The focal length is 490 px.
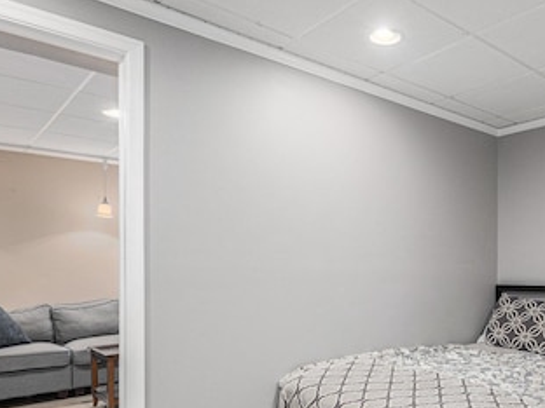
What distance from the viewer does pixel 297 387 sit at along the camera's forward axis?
2.57 meters

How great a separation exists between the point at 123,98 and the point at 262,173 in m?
0.77

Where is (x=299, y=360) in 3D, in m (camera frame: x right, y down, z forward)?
(0.17, 0.95, 2.87)

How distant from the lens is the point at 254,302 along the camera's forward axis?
9.05 feet

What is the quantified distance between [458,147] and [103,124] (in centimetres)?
318

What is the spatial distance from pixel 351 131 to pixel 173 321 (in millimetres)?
1670

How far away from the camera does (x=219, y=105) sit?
9.13 feet

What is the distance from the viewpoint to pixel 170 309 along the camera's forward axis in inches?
98.8

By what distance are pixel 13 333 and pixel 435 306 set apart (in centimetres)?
394

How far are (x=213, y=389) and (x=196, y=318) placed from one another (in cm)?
40

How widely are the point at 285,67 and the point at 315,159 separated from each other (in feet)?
1.83

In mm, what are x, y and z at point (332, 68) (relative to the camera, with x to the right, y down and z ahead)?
(410, -843, 3200)

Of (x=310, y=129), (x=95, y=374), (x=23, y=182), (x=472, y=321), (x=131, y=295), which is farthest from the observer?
(x=23, y=182)

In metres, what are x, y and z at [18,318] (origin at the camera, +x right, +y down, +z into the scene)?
(-2.48, 1.19, 5.40)

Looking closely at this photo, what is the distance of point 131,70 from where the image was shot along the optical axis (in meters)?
2.56

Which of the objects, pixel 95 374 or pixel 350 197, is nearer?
pixel 350 197

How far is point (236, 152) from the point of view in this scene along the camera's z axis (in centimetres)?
281

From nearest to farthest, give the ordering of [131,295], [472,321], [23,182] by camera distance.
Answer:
[131,295] → [472,321] → [23,182]

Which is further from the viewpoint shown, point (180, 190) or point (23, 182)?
point (23, 182)

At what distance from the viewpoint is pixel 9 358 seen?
15.0ft

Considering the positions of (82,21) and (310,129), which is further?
(310,129)

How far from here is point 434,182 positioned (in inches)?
145

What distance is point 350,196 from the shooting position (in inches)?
126
